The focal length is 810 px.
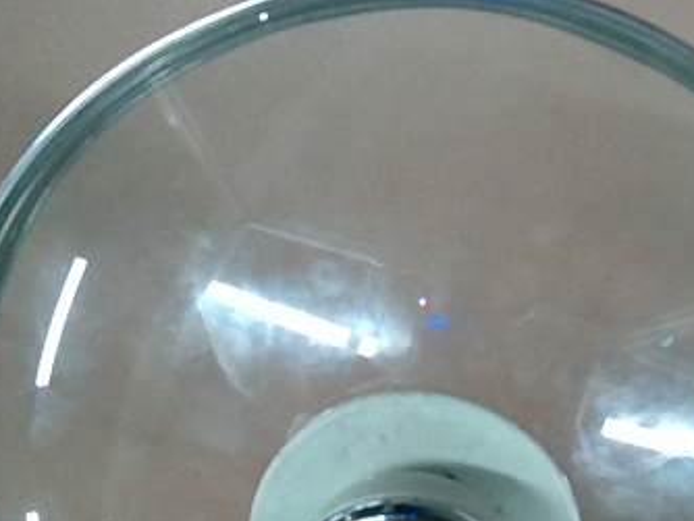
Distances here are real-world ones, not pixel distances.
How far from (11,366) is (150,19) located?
262mm

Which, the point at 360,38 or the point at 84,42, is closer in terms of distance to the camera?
the point at 360,38

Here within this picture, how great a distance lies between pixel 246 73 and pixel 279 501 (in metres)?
0.118

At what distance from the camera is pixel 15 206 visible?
19.0cm

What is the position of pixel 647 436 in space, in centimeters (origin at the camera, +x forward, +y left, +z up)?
(20.9, -8.2, -4.8)

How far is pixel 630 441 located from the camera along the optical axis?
211 millimetres

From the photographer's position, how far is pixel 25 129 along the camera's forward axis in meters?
0.447

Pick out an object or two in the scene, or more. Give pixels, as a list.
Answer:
- lid [412, 248]

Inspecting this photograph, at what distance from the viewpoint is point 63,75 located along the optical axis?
0.436 metres

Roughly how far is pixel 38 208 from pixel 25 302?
0.080 ft

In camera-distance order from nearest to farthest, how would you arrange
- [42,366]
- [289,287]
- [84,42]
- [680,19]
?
[42,366]
[289,287]
[680,19]
[84,42]

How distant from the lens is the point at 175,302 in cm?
22.1

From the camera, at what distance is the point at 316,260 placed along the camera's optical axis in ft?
0.751

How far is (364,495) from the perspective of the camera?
148 millimetres

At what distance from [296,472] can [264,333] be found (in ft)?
0.227

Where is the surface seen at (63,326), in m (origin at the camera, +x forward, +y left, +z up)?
(0.209, 0.069, -0.017)

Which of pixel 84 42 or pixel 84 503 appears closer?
pixel 84 503

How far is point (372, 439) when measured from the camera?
6.41 inches
